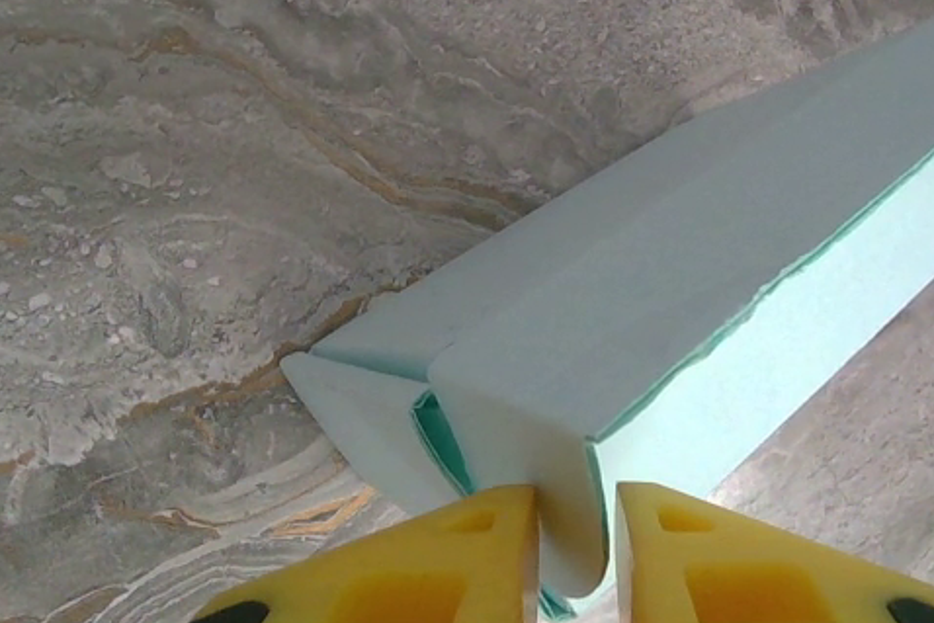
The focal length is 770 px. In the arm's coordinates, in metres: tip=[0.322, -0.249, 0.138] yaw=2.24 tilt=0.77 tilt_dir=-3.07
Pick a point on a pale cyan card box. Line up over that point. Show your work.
Pale cyan card box: at (647, 325)
Where the gripper would land: (571, 526)
Offset right in the picture ≈ 0.013 m
Offset up in the picture ≈ 0.026 m
Picture right, in the arm's axes = (cos(yaw), sin(yaw)) = (cos(2.24), sin(2.24)) = (-0.620, 0.784)
Picture up, in the arm's axes = (-sin(yaw), cos(yaw)) = (-0.784, -0.620)
Move = offset right × picture right + offset up × picture up = 0.013 × (-0.620, 0.784) + 0.026 × (-0.784, -0.620) = (-0.028, -0.006) m
Target = tip + move = (0.322, -0.249) + (-0.028, -0.006) = (0.294, -0.255) m
Distance to move = √((-0.028)² + (-0.006)²) = 0.029 m
Lined up before moving (within 0.02 m)? 0.029 ≥ 0.02, so no
